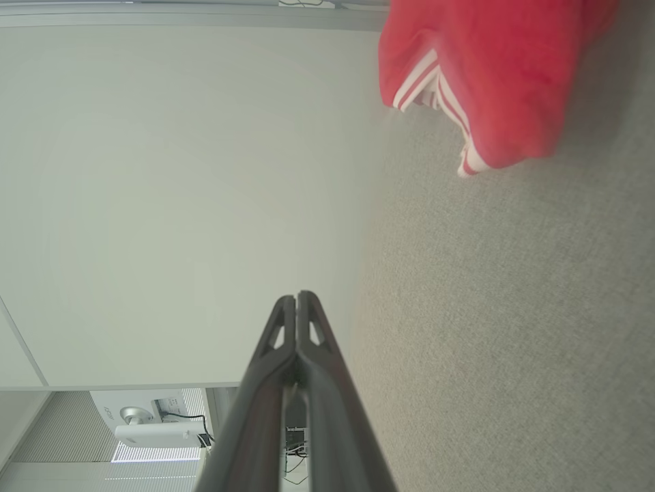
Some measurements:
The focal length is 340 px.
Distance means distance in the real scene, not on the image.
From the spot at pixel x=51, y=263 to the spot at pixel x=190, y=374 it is 0.462 meters.
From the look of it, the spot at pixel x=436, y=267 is 0.270 meters from the camera.
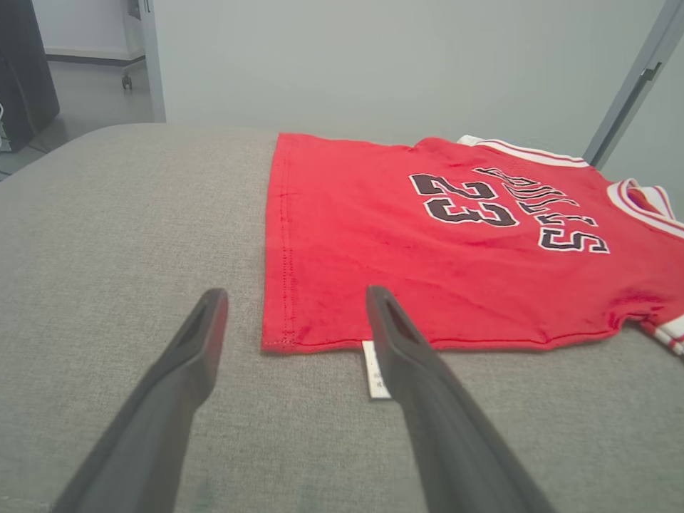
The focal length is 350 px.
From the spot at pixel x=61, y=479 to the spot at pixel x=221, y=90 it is 0.757 meters.
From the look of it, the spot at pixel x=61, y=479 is 0.131 meters from the camera.
